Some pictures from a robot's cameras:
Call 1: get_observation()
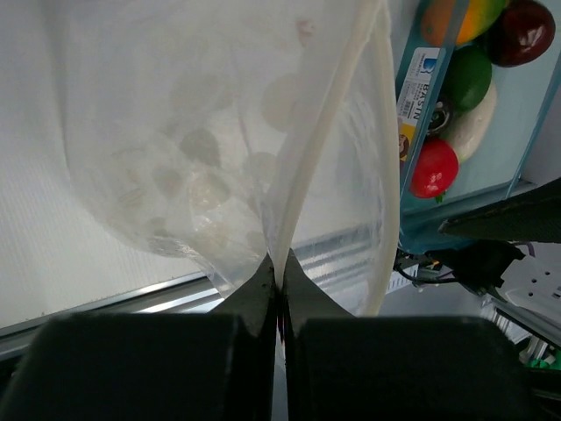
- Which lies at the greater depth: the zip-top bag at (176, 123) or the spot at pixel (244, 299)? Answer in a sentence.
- Comparing the zip-top bag at (176, 123) with the spot at pixel (244, 299), the object at greater depth is the zip-top bag at (176, 123).
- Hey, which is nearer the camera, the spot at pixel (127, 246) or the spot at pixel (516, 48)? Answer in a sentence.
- Between the spot at pixel (127, 246) and the spot at pixel (516, 48), the one closer to the camera is the spot at pixel (127, 246).
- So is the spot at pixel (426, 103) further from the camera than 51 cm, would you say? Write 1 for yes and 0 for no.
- 0
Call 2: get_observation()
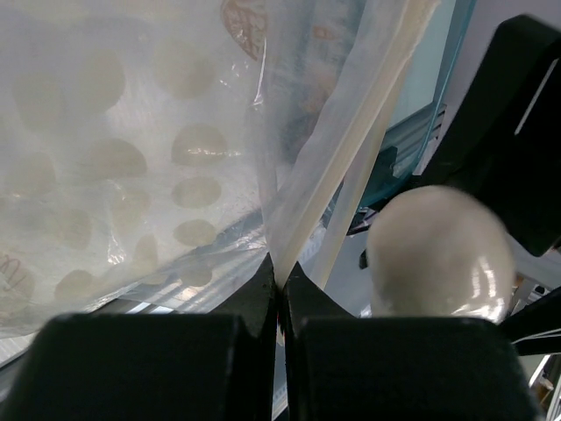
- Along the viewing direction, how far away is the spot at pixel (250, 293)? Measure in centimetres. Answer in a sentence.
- The estimated depth of the spot at pixel (250, 293) from the camera is 9.4 cm.
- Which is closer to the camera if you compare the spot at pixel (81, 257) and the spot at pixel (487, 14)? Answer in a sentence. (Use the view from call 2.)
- In the comparison between the spot at pixel (81, 257) and the spot at pixel (487, 14), the closer to the camera is the spot at pixel (81, 257).
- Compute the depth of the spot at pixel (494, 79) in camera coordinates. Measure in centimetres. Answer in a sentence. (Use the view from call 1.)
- The distance from the camera to the spot at pixel (494, 79) is 50.2 cm.
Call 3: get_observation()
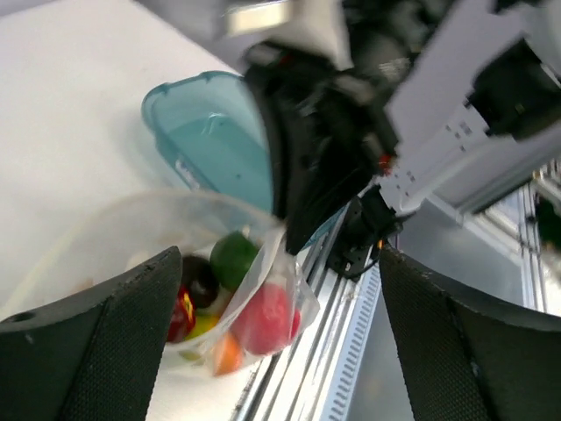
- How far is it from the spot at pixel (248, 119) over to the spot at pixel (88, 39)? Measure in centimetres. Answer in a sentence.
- distance from the spot at pixel (248, 119) to the spot at pixel (88, 39) is roughly 34.5 cm
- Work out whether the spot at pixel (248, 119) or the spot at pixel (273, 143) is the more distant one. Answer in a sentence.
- Out of the spot at pixel (248, 119) and the spot at pixel (273, 143), the one further from the camera is the spot at pixel (248, 119).
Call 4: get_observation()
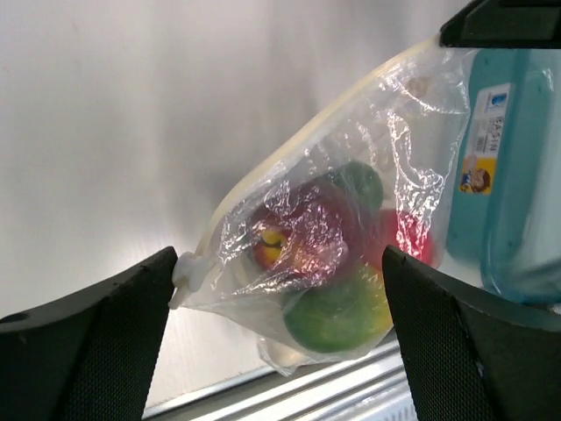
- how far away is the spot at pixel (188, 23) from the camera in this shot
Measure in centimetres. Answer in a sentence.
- The scene depth at the spot at pixel (188, 23) is 28.8 cm.
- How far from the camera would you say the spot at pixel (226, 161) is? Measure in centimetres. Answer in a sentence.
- Measured from the camera, the spot at pixel (226, 161) is 31.5 cm away.
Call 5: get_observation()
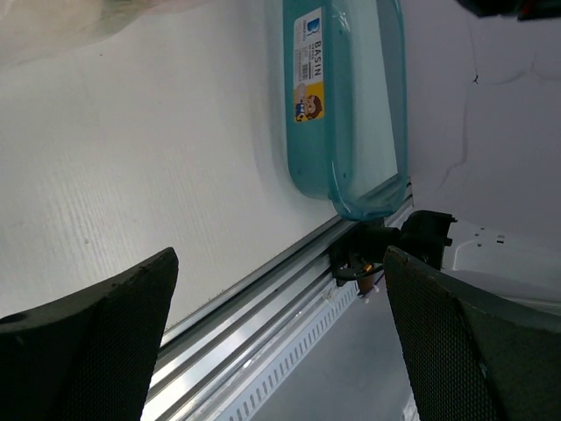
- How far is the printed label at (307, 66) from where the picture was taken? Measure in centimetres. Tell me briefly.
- The depth of the printed label at (307, 66) is 39.6 cm.
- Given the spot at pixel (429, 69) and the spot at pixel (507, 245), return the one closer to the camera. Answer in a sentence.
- In the depth comparison of the spot at pixel (429, 69) and the spot at pixel (507, 245), the closer one is the spot at pixel (507, 245).
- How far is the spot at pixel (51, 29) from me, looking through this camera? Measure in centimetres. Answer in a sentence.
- The spot at pixel (51, 29) has a depth from the camera of 23.3 cm.
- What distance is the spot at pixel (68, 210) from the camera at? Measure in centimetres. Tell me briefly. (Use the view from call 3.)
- The depth of the spot at pixel (68, 210) is 48.5 cm.
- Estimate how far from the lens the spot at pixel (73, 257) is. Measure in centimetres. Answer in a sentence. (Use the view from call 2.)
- The camera sees the spot at pixel (73, 257) at a depth of 26.8 cm.
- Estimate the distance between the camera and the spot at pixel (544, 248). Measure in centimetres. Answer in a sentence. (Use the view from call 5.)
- Along the camera's viewing axis, the spot at pixel (544, 248) is 44.3 cm out.
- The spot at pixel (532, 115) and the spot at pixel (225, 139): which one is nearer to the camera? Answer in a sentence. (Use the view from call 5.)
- The spot at pixel (532, 115) and the spot at pixel (225, 139) differ in depth, and the closer of them is the spot at pixel (225, 139).
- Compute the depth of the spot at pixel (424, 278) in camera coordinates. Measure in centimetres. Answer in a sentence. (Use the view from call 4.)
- The spot at pixel (424, 278) lies at roughly 10.9 cm from the camera.
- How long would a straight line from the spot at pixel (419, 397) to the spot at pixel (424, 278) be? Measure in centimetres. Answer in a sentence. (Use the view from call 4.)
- In the real scene, the spot at pixel (419, 397) and the spot at pixel (424, 278) are separated by 4.1 cm, point to point.
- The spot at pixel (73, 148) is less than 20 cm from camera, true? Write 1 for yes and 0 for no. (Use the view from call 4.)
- 0
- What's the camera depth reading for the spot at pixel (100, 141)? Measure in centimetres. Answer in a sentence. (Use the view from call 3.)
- The spot at pixel (100, 141) has a depth from the camera of 56.3 cm.
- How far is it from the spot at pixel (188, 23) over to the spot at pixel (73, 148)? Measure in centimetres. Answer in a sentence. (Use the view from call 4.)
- The spot at pixel (188, 23) and the spot at pixel (73, 148) sit about 14.0 cm from each other.
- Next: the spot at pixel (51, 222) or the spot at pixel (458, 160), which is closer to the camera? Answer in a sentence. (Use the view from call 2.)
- Of the spot at pixel (51, 222) and the spot at pixel (458, 160), the camera is closer to the spot at pixel (458, 160).
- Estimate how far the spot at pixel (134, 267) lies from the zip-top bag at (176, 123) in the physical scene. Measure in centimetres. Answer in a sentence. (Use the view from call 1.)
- The distance separating the zip-top bag at (176, 123) and the spot at pixel (134, 267) is roughly 15.7 cm.
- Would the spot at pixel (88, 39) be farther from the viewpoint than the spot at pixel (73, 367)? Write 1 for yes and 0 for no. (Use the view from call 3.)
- 1
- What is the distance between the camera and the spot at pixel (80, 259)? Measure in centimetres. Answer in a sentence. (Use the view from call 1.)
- The spot at pixel (80, 259) lies at roughly 32.3 cm from the camera.
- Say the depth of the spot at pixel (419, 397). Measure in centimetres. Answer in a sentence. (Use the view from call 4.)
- Relative to the camera, the spot at pixel (419, 397) sits at a depth of 11.3 cm.
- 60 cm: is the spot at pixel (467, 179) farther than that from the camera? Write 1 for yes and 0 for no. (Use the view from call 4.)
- 0
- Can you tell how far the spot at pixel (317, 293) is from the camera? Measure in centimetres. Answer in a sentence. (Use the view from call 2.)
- The spot at pixel (317, 293) appears at a camera distance of 9.4 cm.
